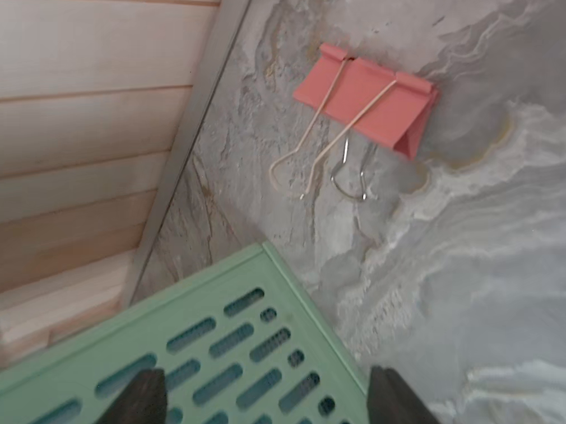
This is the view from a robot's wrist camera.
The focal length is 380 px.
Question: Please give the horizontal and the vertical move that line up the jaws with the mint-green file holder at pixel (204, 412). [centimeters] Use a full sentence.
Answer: You point straight at the mint-green file holder at pixel (204, 412) after moving 2.9 centimetres to the left and 6.7 centimetres down.

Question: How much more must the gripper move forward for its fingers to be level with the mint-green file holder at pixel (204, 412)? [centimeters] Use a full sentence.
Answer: Along where the gripper points, the separation between its tips and the mint-green file holder at pixel (204, 412) is 3.7 centimetres.

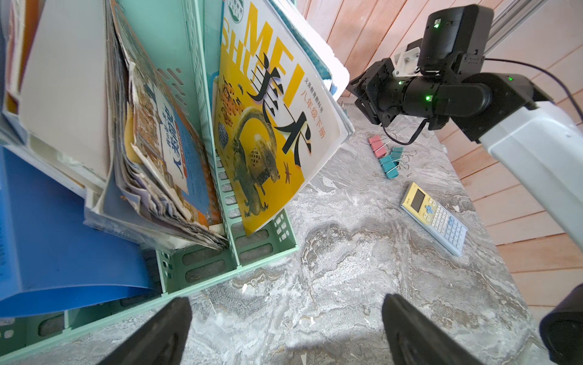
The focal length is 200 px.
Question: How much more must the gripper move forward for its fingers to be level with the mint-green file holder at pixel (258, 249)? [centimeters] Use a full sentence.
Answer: Along where the gripper points, the separation between its tips and the mint-green file holder at pixel (258, 249) is 19.8 centimetres.

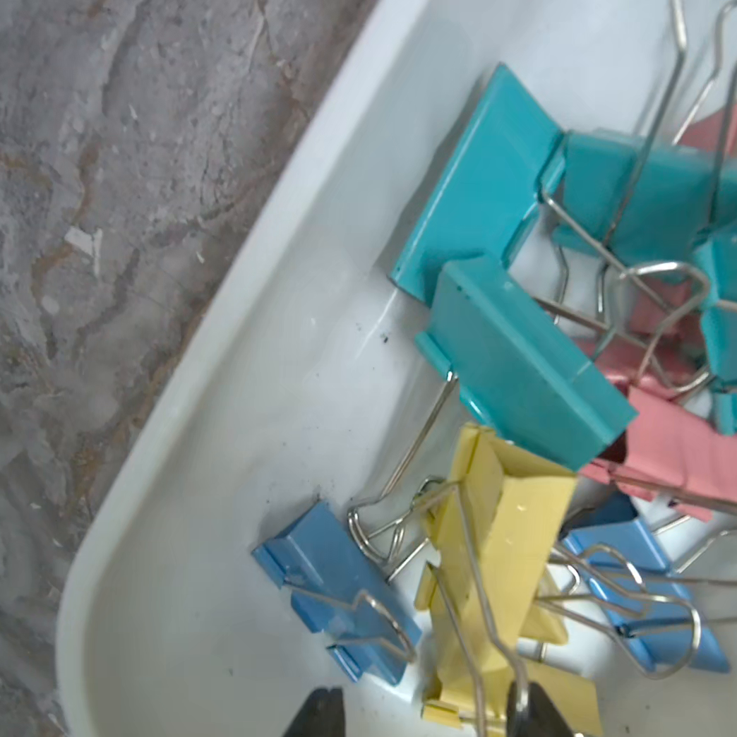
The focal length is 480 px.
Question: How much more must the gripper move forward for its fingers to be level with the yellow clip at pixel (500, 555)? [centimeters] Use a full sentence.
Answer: Along where the gripper points, the separation between its tips and the yellow clip at pixel (500, 555) is 2.1 centimetres.

